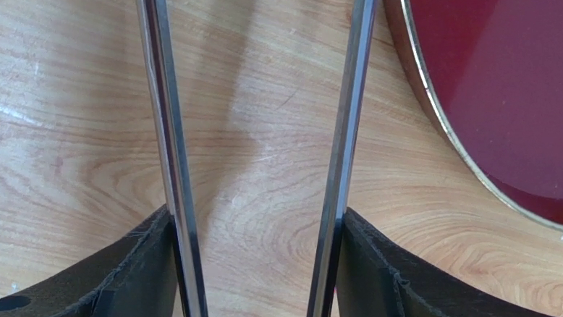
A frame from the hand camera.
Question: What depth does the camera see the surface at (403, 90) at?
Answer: Close to 0.20 meters.

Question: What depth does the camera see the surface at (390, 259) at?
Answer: Close to 0.10 meters.

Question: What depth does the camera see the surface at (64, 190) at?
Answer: Close to 0.16 meters.

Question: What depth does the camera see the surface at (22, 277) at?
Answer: Close to 0.17 meters.

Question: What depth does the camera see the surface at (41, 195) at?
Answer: Close to 0.16 meters.

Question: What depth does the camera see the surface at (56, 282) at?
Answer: Close to 0.08 meters.

